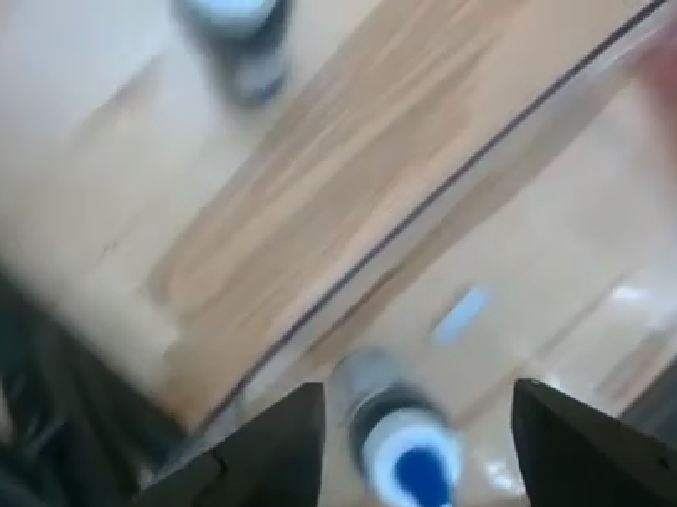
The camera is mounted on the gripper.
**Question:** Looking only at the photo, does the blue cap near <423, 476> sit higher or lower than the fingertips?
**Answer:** lower

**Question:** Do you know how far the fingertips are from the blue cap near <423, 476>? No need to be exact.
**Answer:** 6 centimeters

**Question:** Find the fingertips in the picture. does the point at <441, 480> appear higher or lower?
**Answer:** lower

